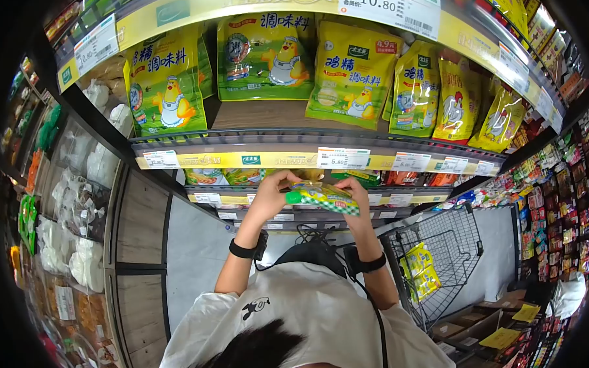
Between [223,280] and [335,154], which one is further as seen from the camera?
[223,280]

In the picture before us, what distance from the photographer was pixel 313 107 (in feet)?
1.040

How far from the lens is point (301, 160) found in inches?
12.52

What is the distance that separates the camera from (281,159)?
0.317m

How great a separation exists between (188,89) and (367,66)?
27.5cm

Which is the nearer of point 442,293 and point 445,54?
point 445,54

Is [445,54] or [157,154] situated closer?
[445,54]

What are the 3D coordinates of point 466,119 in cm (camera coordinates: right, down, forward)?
(33.1, -12.7, 26.7)

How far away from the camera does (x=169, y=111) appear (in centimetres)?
26.6

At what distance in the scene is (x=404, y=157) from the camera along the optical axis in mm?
314

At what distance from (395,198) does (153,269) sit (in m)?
1.563

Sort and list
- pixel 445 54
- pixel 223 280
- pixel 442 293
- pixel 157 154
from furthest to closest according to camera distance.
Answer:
pixel 442 293, pixel 223 280, pixel 157 154, pixel 445 54

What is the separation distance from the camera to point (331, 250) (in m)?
0.587

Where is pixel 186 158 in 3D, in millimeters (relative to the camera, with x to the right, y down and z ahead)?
(-188, -44, 313)

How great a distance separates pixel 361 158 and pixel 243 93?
0.232 m

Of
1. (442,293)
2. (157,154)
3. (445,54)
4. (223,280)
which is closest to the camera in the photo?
(445,54)

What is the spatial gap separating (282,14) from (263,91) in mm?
138

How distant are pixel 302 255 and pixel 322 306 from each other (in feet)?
0.971

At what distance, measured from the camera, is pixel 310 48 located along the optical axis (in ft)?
0.897

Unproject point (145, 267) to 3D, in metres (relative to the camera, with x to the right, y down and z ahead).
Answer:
(-1.031, 0.569, 1.005)

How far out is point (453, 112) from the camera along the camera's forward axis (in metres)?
0.258

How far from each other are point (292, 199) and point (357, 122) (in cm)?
17.3

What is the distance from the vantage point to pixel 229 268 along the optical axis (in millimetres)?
357
